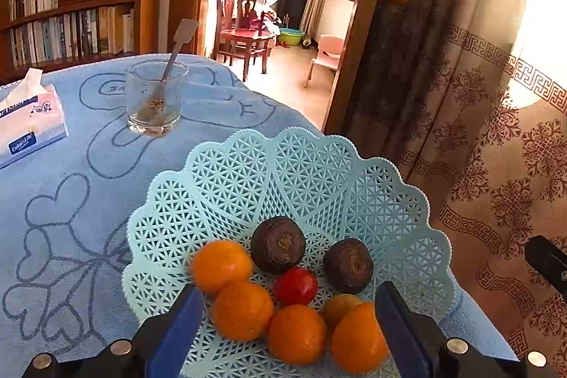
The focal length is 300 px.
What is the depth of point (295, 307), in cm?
17.3
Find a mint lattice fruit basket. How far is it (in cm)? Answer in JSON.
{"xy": [301, 174], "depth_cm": 25.4}
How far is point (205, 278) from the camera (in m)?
0.181
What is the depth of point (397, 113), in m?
0.949
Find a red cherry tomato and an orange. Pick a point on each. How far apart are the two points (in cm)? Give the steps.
Red cherry tomato: pixel (295, 286), depth ~ 18.6 cm
Orange: pixel (298, 329), depth ~ 15.9 cm
Gap across the image ~ 1.9 cm
Depth gap = 18.6 - 15.9 = 2.7 cm
Straight-line distance = sqrt(gap across the image**2 + depth gap**2) = sqrt(1.9**2 + 2.7**2) = 3.3 cm
